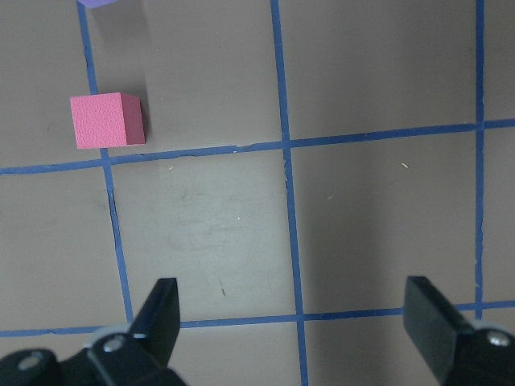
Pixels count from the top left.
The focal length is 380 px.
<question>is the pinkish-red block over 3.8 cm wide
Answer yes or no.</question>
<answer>Yes</answer>
